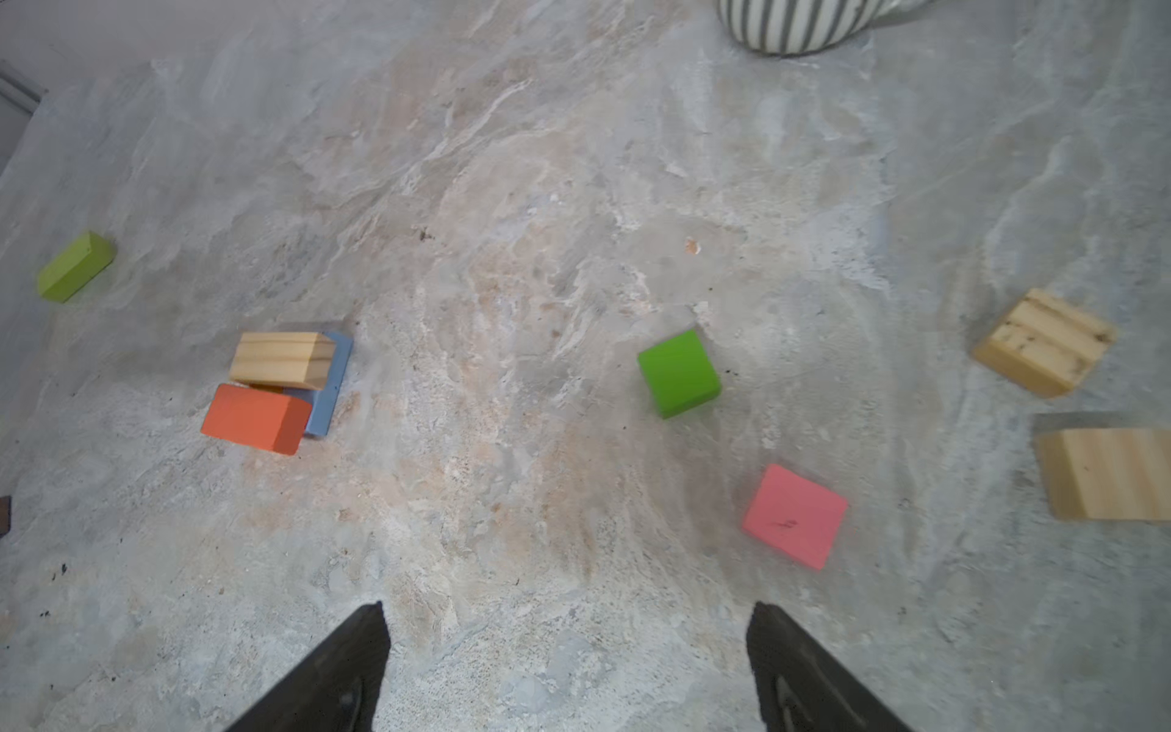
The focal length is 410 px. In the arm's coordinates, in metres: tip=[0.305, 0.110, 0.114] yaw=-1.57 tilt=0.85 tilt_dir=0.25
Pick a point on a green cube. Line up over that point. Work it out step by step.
Green cube: pixel (677, 374)
Where the gripper would land: (620, 593)
Gap right in the image ≈ 0.034 m
Gap up in the image ≈ 0.090 m
Image right, in the arm's axes = (cos(yaw), sin(yaw)) = (cos(-1.57), sin(-1.57)) = (0.001, -1.000)
Image up, in the arm's axes = (-sin(yaw), cos(yaw)) = (1.000, 0.001)
Move = gap right * image right + gap up * image up = 0.034 * (0.001, -1.000) + 0.090 * (1.000, 0.001) = (0.090, -0.034) m
New position = tip + move = (0.305, 0.110) + (0.090, -0.034) = (0.395, 0.076) m
Length of the move = sqrt(0.090^2 + (-0.034)^2) = 0.096 m
Lined up before moving (within 0.02 m)? 0.096 >= 0.02, so no
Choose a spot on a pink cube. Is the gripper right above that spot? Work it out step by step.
Pink cube: pixel (794, 516)
Where the gripper would land: (620, 593)
Gap right in the image ≈ 0.075 m
Gap up in the image ≈ 0.029 m
Image right, in the arm's axes = (cos(yaw), sin(yaw)) = (cos(-1.57), sin(-1.57)) = (0.001, -1.000)
Image up, in the arm's axes = (-sin(yaw), cos(yaw)) = (1.000, 0.001)
Move = gap right * image right + gap up * image up = 0.075 * (0.001, -1.000) + 0.029 * (1.000, 0.001) = (0.029, -0.075) m
New position = tip + move = (0.305, 0.110) + (0.029, -0.075) = (0.334, 0.035) m
Length of the move = sqrt(0.029^2 + (-0.075)^2) = 0.080 m
Lined up (within 0.02 m)? 0.080 >= 0.02, so no
